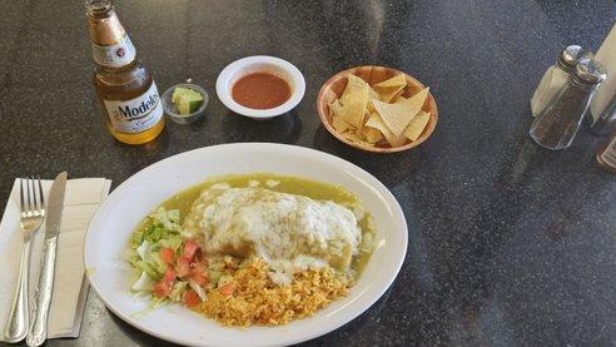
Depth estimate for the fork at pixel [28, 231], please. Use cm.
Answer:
62.3 centimeters
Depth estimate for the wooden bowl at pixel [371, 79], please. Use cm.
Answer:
74.9 centimeters
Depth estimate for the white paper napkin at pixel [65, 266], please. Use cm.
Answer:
60.6 centimeters
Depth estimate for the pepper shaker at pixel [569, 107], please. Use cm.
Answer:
68.6 centimeters
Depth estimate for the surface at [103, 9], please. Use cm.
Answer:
59.3 centimeters
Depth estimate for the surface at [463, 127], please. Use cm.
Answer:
75.6 centimeters
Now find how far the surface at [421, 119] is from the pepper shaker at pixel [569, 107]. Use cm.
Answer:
15.7 centimeters
